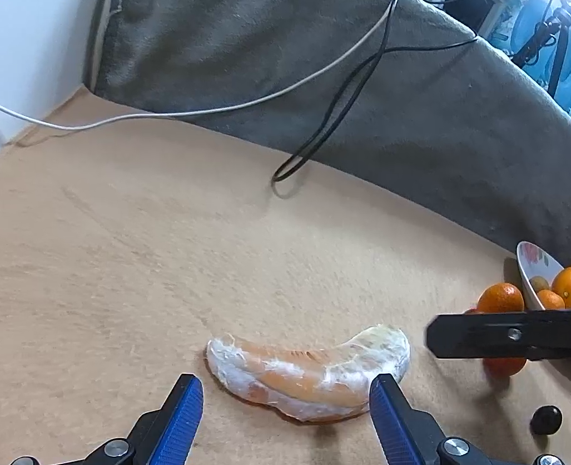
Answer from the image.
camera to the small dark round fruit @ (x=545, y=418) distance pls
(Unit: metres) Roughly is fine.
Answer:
0.16 metres.
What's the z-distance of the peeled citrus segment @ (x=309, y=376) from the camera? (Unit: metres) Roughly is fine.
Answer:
0.13 metres.
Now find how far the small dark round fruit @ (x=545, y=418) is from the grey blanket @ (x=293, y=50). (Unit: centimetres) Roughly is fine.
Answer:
35 centimetres.
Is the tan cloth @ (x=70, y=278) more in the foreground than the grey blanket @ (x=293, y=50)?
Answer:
Yep.
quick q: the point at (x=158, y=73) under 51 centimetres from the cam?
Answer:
Yep.
